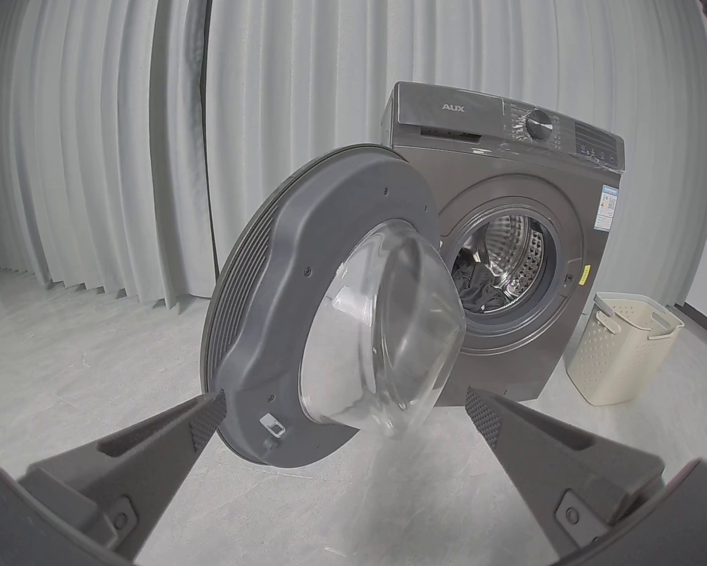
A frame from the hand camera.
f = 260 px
**Give the 3D distance separating pixel (173, 263) and pixel (119, 385). Give it in m.**
About 0.596 m apart.

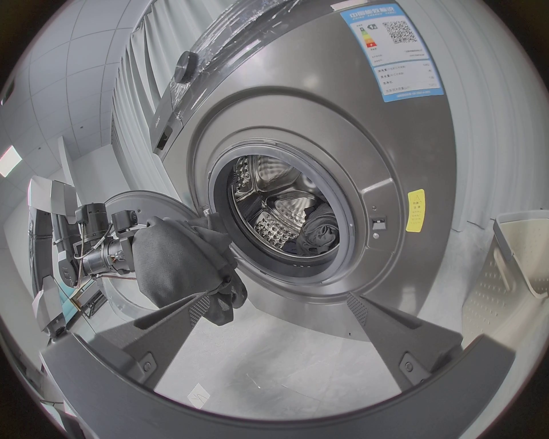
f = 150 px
**Give the 3D distance separating pixel (281, 113) and pixel (370, 162). Give it in m.**
About 0.120 m apart.

